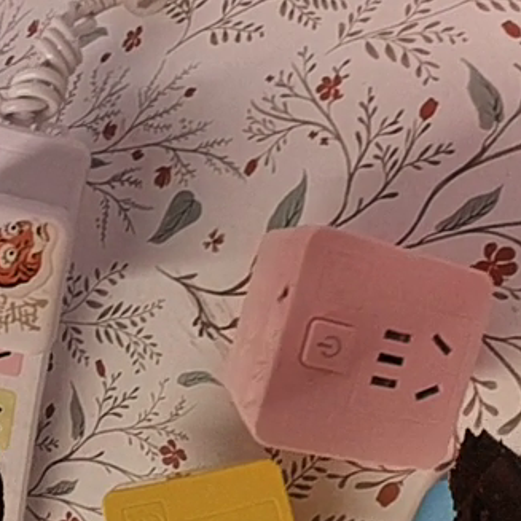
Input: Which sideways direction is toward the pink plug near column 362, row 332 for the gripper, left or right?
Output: Right.
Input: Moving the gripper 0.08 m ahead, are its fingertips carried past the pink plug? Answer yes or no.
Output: Yes.
